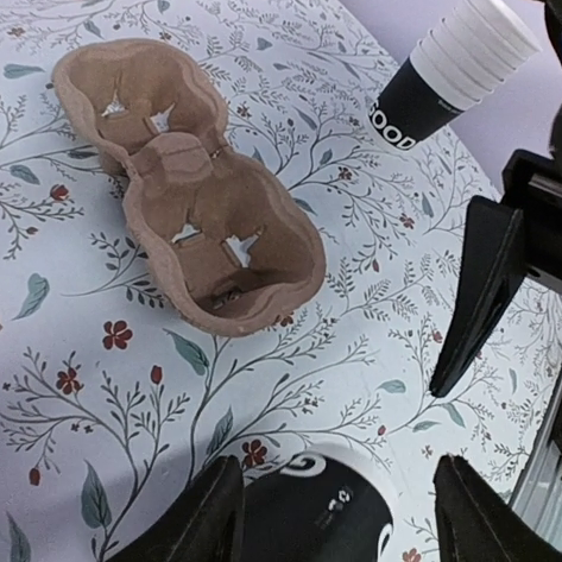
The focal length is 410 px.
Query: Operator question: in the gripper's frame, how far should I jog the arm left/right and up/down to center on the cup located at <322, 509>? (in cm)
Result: 0.7 cm left, then 5.7 cm down
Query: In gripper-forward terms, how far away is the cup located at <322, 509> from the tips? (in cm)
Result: 2.4 cm
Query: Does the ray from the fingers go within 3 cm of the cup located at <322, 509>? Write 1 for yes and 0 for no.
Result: 0
